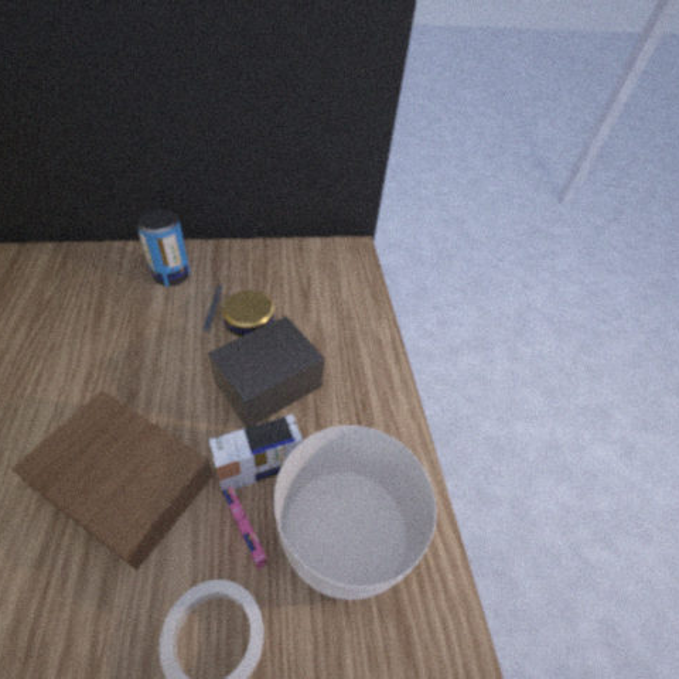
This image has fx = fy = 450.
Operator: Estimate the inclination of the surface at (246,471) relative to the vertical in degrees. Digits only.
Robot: 0
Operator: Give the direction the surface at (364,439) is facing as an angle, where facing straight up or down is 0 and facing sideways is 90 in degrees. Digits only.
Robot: 88
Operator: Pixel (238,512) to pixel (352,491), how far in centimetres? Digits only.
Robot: 15
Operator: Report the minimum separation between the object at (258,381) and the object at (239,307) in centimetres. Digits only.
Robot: 4
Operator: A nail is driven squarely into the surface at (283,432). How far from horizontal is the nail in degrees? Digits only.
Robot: 90
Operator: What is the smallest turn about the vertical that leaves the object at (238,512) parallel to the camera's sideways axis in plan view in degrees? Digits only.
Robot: 57
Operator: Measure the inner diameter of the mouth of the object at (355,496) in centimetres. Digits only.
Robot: 17
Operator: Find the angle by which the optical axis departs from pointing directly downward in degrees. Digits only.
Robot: 41
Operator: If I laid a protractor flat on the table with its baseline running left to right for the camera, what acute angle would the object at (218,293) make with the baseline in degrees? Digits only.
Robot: 87
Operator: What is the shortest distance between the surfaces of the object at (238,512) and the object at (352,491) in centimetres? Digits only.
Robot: 2
